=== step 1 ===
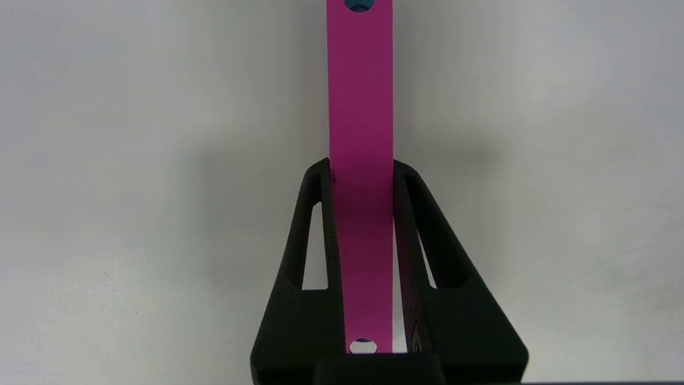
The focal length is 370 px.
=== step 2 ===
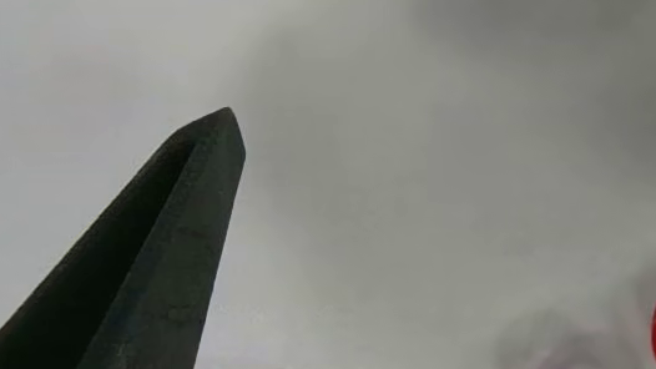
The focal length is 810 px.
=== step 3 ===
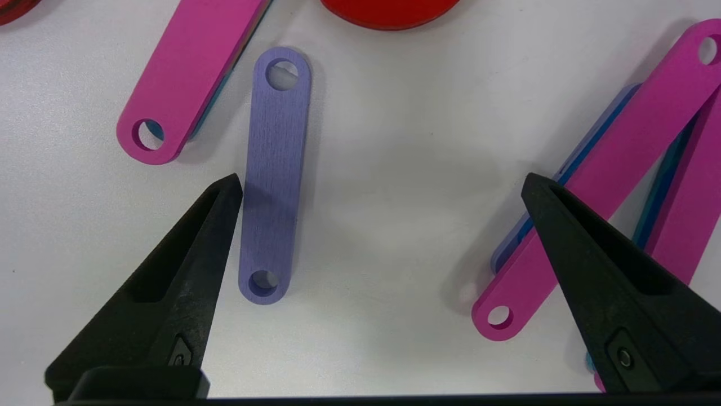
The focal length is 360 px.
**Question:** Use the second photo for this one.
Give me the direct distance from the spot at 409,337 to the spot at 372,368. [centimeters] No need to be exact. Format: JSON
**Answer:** {"result_cm": 1}

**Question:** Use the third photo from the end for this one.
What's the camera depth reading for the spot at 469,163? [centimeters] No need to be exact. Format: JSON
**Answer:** {"result_cm": 13}

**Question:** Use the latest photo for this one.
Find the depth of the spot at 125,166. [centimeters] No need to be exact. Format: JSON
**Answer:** {"result_cm": 12}

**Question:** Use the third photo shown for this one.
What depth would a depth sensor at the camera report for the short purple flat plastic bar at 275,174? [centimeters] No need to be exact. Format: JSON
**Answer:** {"result_cm": 12}

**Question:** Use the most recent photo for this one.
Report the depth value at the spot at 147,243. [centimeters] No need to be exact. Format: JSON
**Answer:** {"result_cm": 13}

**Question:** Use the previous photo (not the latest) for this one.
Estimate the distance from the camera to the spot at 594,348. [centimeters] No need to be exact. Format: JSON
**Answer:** {"result_cm": 15}

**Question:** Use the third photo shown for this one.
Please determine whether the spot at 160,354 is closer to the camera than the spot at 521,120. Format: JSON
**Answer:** {"result": true}

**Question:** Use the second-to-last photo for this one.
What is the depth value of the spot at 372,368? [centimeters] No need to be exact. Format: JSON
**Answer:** {"result_cm": 17}

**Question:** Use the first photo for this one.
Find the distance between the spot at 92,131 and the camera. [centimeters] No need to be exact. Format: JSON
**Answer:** {"result_cm": 13}

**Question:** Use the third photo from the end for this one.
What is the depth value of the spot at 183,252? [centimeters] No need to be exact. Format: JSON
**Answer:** {"result_cm": 13}

